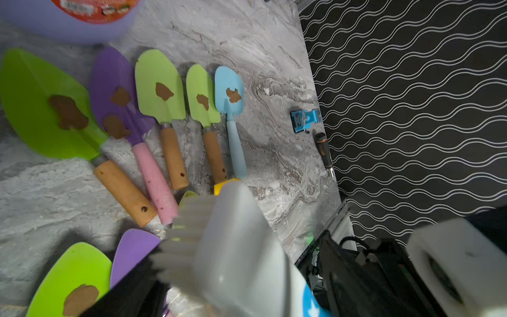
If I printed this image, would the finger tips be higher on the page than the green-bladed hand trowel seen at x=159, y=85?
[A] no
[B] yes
[A] no

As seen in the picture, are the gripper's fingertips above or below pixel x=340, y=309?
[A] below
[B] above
[B] above

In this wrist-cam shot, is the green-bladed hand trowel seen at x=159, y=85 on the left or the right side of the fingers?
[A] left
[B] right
[A] left

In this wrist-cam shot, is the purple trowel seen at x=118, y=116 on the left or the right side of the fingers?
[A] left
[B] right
[A] left

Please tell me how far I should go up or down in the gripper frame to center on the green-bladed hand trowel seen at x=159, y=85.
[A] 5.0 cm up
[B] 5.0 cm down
[A] 5.0 cm up

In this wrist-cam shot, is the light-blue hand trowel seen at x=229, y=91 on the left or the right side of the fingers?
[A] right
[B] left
[B] left

